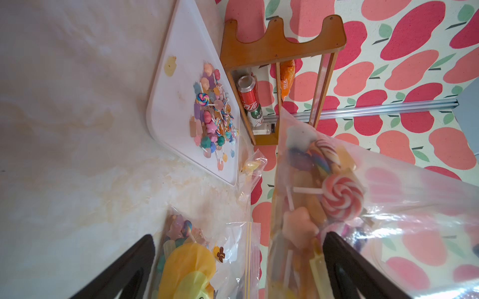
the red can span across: 6 cm
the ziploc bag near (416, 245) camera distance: 11 cm
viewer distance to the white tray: 31 cm
